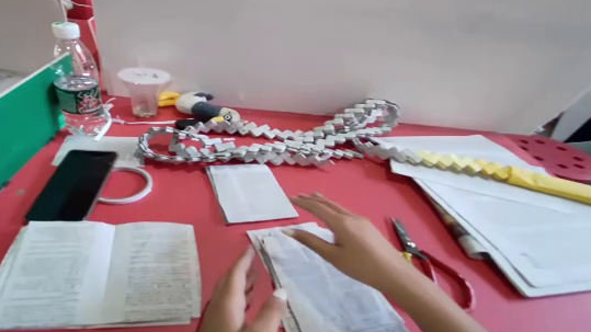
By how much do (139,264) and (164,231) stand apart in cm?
5.7

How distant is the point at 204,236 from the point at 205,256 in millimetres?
35

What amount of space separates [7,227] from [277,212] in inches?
13.13

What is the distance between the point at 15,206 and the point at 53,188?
0.647 feet

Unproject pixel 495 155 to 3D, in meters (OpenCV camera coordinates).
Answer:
(0.351, -0.029, 0.729)

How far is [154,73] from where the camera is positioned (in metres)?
0.55

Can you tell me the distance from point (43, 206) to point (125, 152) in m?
0.22

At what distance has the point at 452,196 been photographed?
1.913ft

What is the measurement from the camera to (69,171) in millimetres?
554

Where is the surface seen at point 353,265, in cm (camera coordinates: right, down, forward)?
(4.7, 11.9, 33.5)

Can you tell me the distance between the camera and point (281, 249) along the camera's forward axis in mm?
415

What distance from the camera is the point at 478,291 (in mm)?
458

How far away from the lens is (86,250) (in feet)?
1.10

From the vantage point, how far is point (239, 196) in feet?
1.57

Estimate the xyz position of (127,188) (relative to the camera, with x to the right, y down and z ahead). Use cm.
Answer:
(-23.1, 4.3, 43.7)

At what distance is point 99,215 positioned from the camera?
39.0cm

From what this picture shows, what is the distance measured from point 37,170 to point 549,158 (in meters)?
1.52

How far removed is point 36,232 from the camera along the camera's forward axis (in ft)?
1.09
